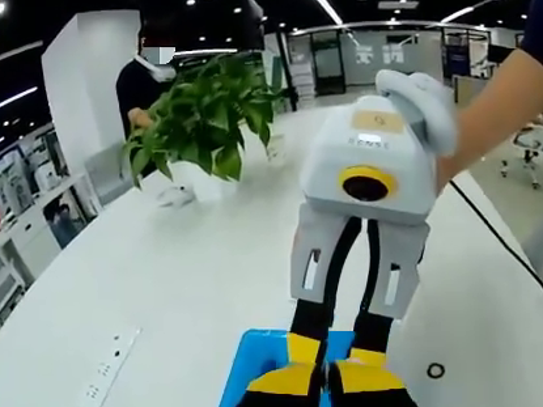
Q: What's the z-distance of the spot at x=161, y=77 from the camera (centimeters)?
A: 129.8 cm.
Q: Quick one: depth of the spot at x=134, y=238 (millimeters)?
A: 633 mm.
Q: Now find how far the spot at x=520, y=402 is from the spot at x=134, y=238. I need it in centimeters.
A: 77.3 cm.
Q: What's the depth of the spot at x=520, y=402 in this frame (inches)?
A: 4.8 in.
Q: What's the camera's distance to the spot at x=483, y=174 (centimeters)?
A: 196.6 cm.
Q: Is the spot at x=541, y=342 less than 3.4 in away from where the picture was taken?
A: No.
